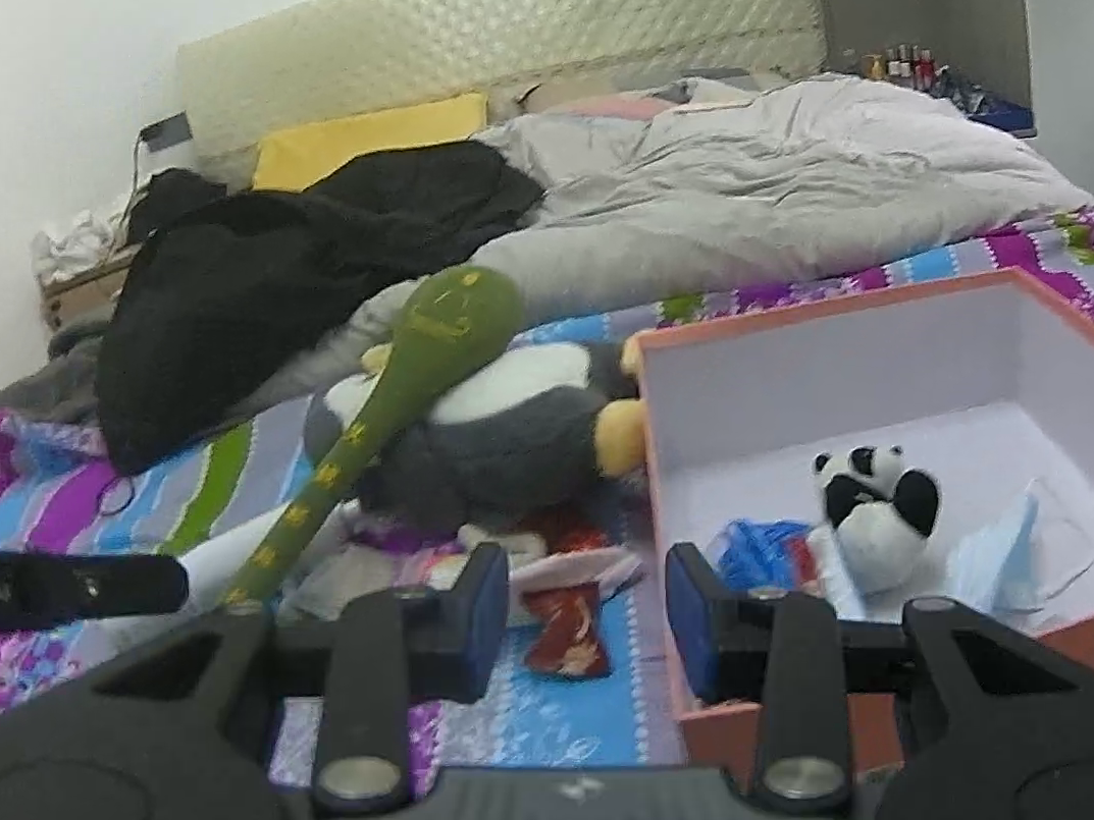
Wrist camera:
For the orange box versus the small panda plush @ <880, 505>, the deeper object is the orange box.
A grasp on the grey penguin plush @ <547, 423> requires a jaw opening of about 4.4 inches.
The maximum extent of the grey penguin plush @ <547, 423> is roughly 9.3 inches.
